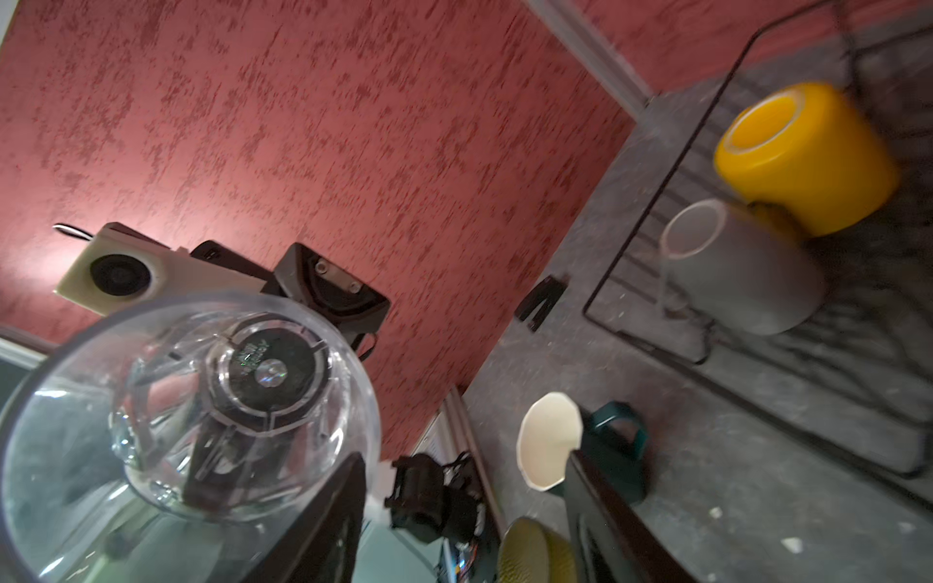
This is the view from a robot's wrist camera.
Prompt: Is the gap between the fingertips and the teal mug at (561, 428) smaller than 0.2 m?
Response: Nope.

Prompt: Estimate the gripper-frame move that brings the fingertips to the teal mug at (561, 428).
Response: Right 0.105 m, down 0.192 m, forward 0.185 m.

